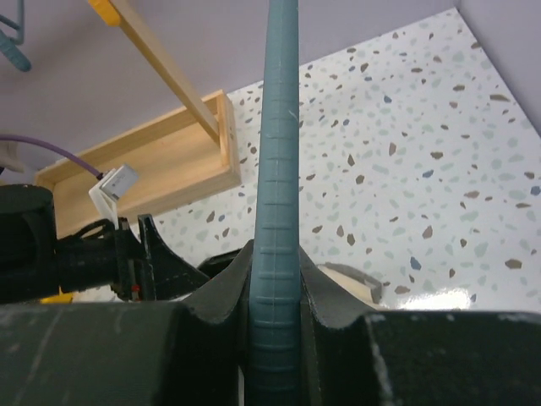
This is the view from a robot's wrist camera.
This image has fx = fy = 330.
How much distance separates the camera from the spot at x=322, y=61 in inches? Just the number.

29.7

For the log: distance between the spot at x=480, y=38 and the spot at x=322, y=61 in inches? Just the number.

12.3

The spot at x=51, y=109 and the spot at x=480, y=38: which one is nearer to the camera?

spot at x=480, y=38

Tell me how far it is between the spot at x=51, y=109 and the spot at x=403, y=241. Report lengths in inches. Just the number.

34.3

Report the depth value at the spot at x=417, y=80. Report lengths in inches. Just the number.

25.1

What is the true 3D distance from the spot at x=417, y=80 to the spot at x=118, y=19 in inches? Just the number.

20.8

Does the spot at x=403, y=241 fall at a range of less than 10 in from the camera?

No

